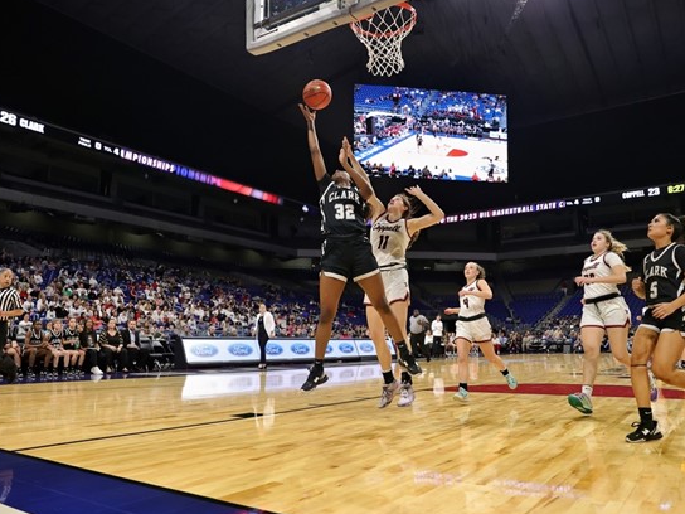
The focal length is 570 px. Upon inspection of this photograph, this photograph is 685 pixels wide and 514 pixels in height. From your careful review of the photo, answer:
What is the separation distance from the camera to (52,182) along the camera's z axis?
73.9 ft

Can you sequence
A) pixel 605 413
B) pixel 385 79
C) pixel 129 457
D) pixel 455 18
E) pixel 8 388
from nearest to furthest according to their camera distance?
1. pixel 129 457
2. pixel 605 413
3. pixel 8 388
4. pixel 455 18
5. pixel 385 79

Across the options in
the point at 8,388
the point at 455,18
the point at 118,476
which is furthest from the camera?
the point at 455,18

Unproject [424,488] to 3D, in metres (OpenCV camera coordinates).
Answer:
(0.34, 0.97, 2.38)

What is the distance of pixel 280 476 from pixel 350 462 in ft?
1.45

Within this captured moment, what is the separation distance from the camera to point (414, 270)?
37055 millimetres

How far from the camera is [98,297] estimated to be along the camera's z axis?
17333 millimetres

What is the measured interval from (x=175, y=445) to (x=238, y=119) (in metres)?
23.3

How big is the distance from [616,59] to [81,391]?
2467 centimetres

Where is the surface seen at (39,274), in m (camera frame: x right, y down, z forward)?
(-9.30, 0.52, 17.34)

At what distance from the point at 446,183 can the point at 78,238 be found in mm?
19654

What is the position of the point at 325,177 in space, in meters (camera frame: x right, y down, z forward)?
(-0.15, -0.71, 5.10)

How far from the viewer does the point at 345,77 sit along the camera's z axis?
979 inches

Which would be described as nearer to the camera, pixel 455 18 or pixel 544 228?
pixel 455 18

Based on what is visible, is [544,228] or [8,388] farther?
[544,228]

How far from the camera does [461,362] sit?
6.42 metres

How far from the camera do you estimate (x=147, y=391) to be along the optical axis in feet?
25.1

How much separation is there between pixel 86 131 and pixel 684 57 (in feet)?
79.1

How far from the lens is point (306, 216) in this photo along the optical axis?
1244 inches

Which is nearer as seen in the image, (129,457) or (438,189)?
(129,457)

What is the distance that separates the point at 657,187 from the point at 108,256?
25842 mm

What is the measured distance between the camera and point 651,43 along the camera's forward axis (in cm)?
2300

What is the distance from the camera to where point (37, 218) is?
23.2m
